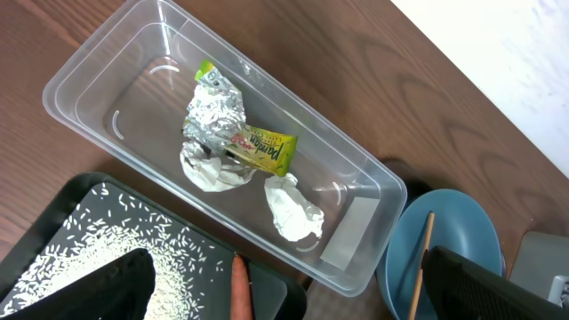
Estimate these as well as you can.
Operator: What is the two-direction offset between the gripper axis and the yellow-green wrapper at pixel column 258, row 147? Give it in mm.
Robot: Left: 31 mm; down: 55 mm.
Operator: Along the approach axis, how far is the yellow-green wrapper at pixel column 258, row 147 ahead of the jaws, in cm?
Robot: Approximately 22.3 cm.
